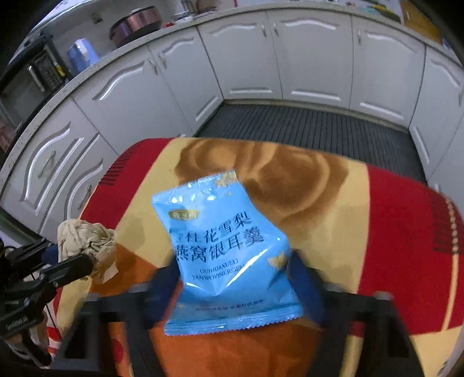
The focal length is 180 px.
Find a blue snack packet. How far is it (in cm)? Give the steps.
Pixel: (231, 253)
Edge pixels: (177, 262), (287, 239)
Span in the image = sqrt((287 - 177)^2 + (262 - 239)^2) = 112 px
Actual span: about 6.5 cm
Depth = focal length * actual span / span in the image = 180 * 6.5 / 112 = 10.4 cm
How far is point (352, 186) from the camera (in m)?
0.14
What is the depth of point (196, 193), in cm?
12.8
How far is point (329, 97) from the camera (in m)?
0.85
